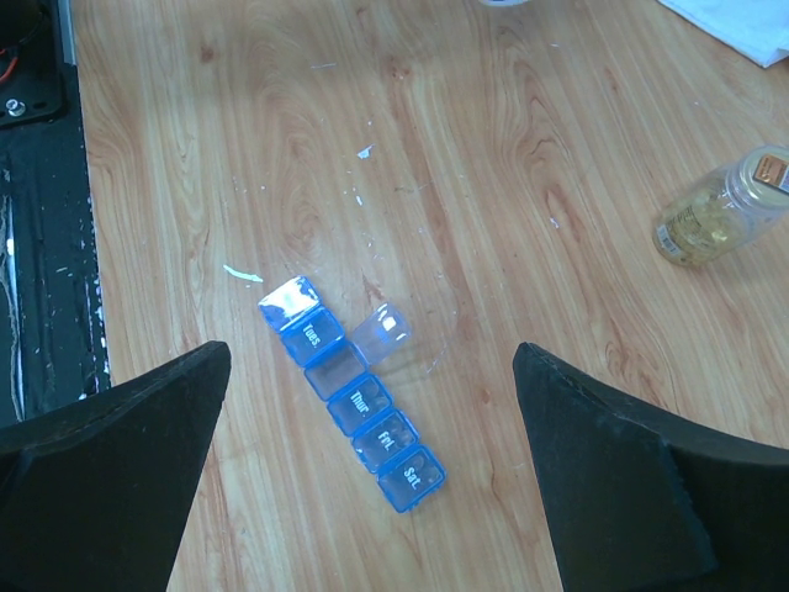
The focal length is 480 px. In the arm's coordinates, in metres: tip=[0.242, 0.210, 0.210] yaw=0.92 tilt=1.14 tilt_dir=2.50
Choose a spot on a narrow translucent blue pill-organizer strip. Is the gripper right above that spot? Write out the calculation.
Narrow translucent blue pill-organizer strip: at (355, 407)
Spot straight below the gripper: (383, 394)
Error right in the image ≈ -0.018 m
Error up in the image ≈ -0.009 m
Image right, in the arm's axes = (cos(yaw), sin(yaw)) = (cos(0.92), sin(0.92)) = (0.606, 0.796)
Image up, in the arm's axes = (-sin(yaw), cos(yaw)) = (-0.796, 0.606)
Move = error right × image right + error up × image up = -0.018 × (0.606, 0.796) + (-0.009) × (-0.796, 0.606) = (-0.004, -0.020) m
Goal = tip + move = (0.242, 0.210) + (-0.004, -0.020) = (0.238, 0.190) m
Length of the move = √((-0.004)² + (-0.020)²) = 0.02040 m
Lined up (within 0.02 m)? 0.02040 ≥ 0.02, so no
